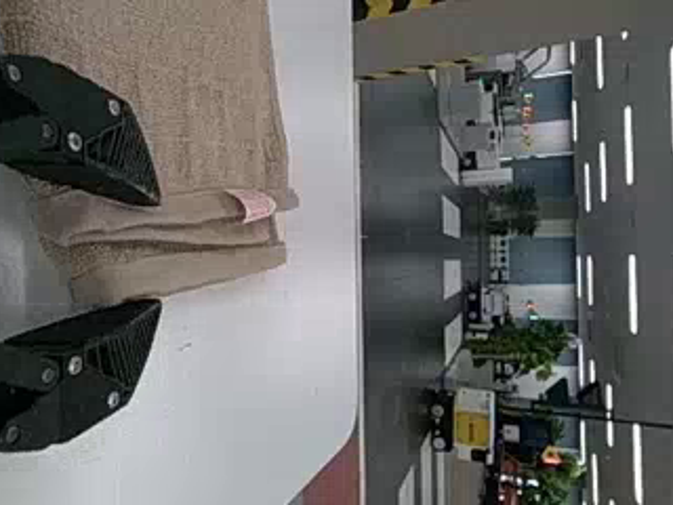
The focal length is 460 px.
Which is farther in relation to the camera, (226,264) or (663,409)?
(663,409)

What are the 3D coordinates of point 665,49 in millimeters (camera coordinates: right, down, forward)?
(4195, -2594, 5945)

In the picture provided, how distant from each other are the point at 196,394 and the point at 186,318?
0.143 ft

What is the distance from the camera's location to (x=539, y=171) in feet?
44.37

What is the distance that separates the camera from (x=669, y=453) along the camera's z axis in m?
5.73

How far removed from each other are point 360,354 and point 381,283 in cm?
72.6

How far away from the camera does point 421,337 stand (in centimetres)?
500.0

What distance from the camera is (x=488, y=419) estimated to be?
4.90 metres

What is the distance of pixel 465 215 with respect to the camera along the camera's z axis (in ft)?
29.84

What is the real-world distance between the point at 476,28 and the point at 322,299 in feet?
7.51

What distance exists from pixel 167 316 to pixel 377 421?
3491 millimetres

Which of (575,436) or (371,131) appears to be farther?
(575,436)

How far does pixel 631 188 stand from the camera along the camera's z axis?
7.42 m

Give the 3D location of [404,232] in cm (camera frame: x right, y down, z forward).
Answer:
(65.5, -19.4, 445.4)

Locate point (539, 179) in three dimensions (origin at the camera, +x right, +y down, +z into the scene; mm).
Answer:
(5940, -2133, 13596)

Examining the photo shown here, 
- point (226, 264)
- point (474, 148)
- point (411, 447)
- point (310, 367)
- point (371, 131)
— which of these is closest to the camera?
point (226, 264)

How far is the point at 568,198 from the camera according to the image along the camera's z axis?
44.053ft

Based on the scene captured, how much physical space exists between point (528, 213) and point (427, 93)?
933.8 cm

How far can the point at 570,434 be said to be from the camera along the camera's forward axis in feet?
39.80

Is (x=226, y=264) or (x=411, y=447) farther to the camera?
(x=411, y=447)

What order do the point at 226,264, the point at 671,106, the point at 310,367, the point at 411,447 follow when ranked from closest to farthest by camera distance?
1. the point at 226,264
2. the point at 310,367
3. the point at 411,447
4. the point at 671,106

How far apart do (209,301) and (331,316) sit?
18.5 cm

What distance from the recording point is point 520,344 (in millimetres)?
8296
